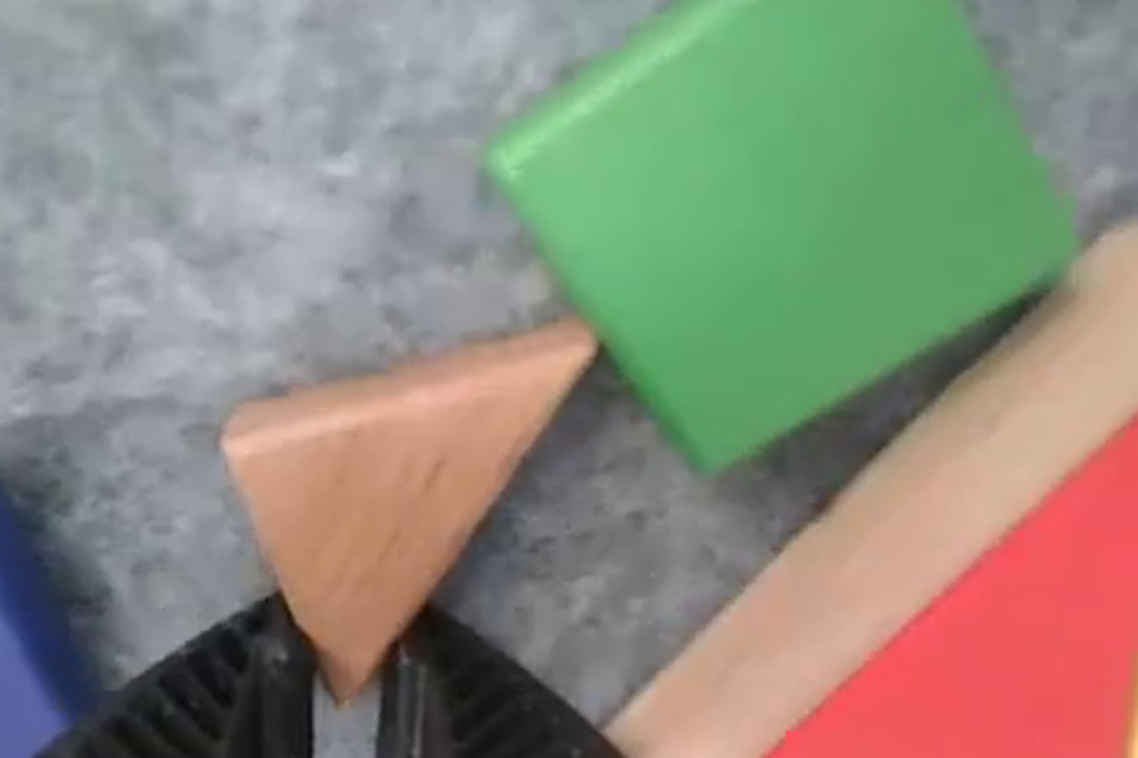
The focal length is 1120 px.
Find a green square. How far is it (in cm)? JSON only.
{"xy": [781, 193], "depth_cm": 8.8}
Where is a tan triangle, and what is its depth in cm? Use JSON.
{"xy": [366, 476], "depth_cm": 9.4}
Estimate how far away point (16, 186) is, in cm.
9.8
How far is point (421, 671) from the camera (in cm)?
10.7
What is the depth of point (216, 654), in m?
0.108
